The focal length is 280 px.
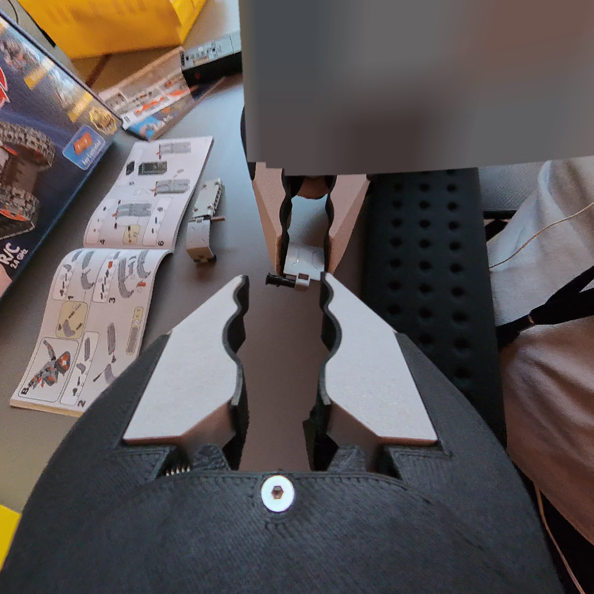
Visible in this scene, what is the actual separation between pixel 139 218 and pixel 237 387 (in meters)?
0.328

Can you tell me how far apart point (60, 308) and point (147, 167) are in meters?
0.213

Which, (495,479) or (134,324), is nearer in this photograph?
(495,479)

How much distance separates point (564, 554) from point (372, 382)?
319 mm

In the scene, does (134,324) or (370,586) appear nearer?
(370,586)

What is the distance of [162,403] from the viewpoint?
6.9cm

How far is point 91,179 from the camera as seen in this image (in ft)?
1.246

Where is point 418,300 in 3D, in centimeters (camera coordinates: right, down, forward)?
(9.7, 0.3, 22.6)

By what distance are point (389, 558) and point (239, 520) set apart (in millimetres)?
24

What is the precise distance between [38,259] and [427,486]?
0.453 meters

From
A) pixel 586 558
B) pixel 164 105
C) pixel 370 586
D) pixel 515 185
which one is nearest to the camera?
pixel 370 586

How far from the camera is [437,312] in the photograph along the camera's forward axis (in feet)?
0.720

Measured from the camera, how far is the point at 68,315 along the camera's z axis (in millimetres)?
281

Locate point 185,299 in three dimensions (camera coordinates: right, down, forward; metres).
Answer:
(-0.116, 0.003, 0.281)

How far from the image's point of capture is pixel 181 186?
0.344m

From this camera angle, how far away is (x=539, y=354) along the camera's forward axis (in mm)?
208

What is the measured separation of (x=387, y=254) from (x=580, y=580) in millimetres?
306

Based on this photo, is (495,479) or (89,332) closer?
(495,479)

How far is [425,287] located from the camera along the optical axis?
232 millimetres

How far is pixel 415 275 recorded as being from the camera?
234 millimetres

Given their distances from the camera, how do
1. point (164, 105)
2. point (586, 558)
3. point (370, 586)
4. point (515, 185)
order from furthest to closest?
point (164, 105) → point (515, 185) → point (586, 558) → point (370, 586)

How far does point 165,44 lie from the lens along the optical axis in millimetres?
499

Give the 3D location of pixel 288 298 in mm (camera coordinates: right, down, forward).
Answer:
(-8, 2, 265)
